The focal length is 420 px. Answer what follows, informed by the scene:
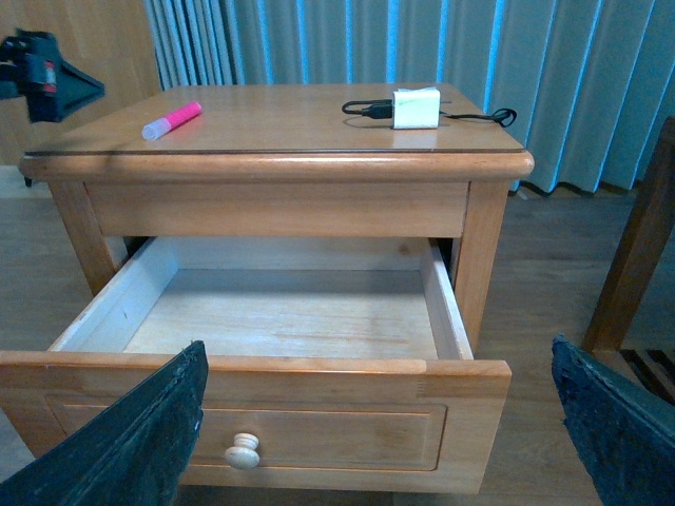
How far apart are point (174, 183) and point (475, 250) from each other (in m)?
0.302

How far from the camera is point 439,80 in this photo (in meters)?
1.321

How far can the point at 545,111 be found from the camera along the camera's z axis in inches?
53.66

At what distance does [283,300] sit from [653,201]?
54.4cm

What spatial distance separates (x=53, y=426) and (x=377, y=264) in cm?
38.4

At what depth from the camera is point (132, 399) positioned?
0.079 meters

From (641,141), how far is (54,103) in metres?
1.576

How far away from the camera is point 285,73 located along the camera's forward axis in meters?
1.336

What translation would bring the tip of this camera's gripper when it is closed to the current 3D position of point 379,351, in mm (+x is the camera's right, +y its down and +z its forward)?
(35, 75, 340)

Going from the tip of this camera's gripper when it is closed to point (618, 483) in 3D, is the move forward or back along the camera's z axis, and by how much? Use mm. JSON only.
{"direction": "back", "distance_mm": 23}

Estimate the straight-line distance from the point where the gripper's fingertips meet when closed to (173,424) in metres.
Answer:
0.046

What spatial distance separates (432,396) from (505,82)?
51.38 inches

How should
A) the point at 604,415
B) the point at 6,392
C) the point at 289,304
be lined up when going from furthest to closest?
the point at 289,304 > the point at 6,392 > the point at 604,415

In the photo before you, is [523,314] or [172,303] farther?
[523,314]

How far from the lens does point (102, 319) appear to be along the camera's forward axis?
16.11 inches

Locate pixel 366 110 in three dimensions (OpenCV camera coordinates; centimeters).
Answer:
(2.9, -15.3, 43.4)

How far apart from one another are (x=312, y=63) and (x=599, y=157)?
38.54 inches

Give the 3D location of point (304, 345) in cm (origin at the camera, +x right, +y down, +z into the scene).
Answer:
(-3.7, 9.4, 45.2)

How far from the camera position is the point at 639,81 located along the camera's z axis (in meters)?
1.265

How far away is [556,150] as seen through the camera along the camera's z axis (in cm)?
137.8

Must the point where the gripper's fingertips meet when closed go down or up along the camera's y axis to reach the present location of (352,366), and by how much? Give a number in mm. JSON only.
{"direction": "down", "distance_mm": 50}

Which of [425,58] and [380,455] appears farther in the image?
[425,58]

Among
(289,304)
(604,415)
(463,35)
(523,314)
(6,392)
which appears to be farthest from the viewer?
(463,35)

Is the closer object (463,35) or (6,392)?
(6,392)

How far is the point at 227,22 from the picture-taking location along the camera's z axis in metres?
1.258

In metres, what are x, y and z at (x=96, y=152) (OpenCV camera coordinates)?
(-0.226, -0.099, 0.390)

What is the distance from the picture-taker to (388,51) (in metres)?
1.282
